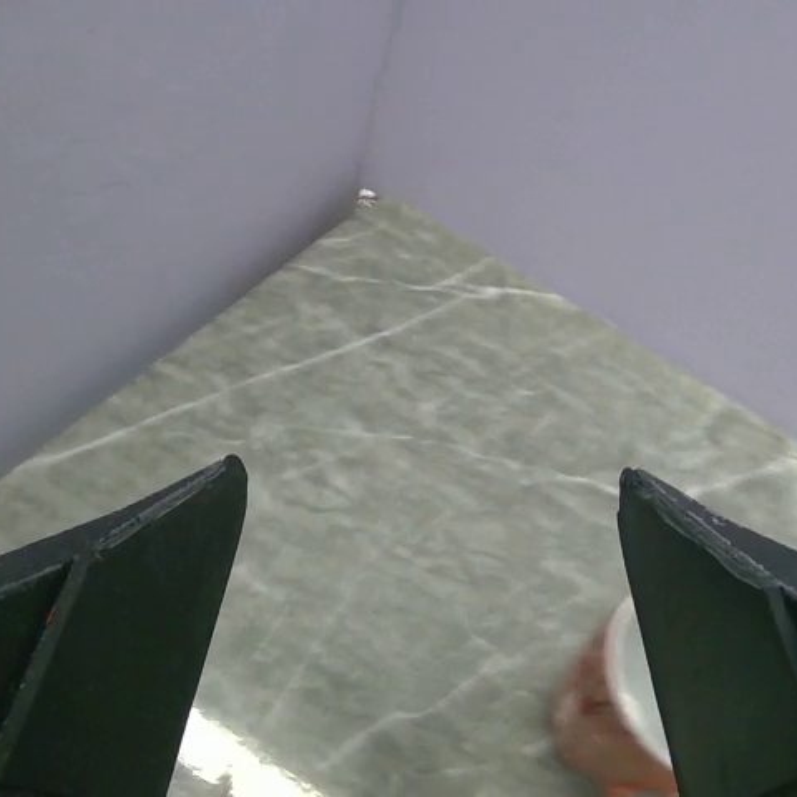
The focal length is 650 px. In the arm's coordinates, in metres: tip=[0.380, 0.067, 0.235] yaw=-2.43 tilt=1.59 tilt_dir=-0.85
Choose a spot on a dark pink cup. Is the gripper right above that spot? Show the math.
Dark pink cup: at (608, 706)
Spot straight below the gripper: (307, 726)
Offset right in the image ~ 0.112 m
Offset up in the image ~ -0.004 m
Image right, in the arm's axes = (cos(yaw), sin(yaw)) = (cos(-2.43), sin(-2.43)) = (-0.757, -0.653)
Image up, in the arm's axes = (-sin(yaw), cos(yaw)) = (0.653, -0.757)
Move = offset right * image right + offset up * image up = 0.112 * (-0.757, -0.653) + (-0.004) * (0.653, -0.757) = (-0.087, -0.070) m
Target = tip + move = (0.380, 0.067) + (-0.087, -0.070) = (0.293, -0.003) m
Distance to move = sqrt((-0.087)**2 + (-0.070)**2) = 0.112 m
Lined up (within 0.02 m)? 0.112 >= 0.02, so no
